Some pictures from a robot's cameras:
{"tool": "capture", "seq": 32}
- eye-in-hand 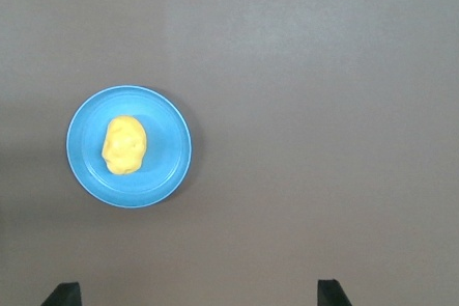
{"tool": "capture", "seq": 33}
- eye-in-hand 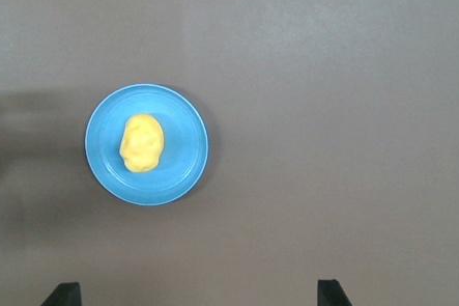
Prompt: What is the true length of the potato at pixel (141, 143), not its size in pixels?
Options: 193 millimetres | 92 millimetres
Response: 92 millimetres

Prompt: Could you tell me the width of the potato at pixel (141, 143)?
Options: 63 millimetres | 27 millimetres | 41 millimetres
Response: 63 millimetres

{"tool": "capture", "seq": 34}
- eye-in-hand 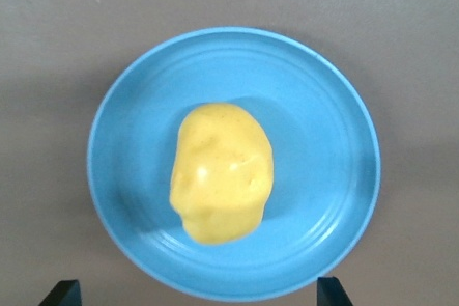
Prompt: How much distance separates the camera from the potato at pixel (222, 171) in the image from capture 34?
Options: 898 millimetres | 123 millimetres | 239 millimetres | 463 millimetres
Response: 239 millimetres

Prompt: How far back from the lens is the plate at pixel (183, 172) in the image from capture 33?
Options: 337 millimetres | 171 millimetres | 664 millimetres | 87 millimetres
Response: 664 millimetres

